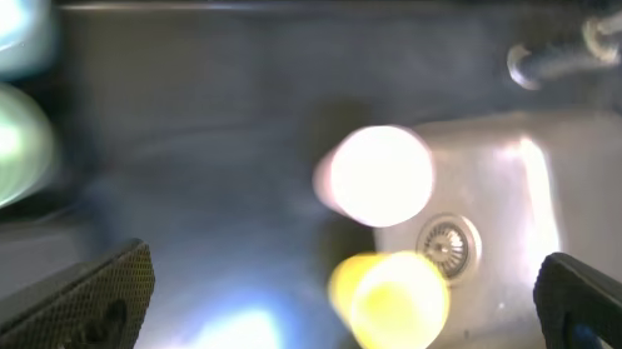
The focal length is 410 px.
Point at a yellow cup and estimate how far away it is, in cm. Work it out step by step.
Position in the image: (388, 289)
Opposite edges: (350, 329), (436, 268)
Apparent span = √((436 - 350)² + (329 - 268)²) = 105 px
True span ≈ 8.2 cm
Depth = focal length × true span / apparent span = 410 × 8.2 / 105 = 32.0 cm
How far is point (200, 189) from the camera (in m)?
0.34
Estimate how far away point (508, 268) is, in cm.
47.5
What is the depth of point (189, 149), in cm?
34.5
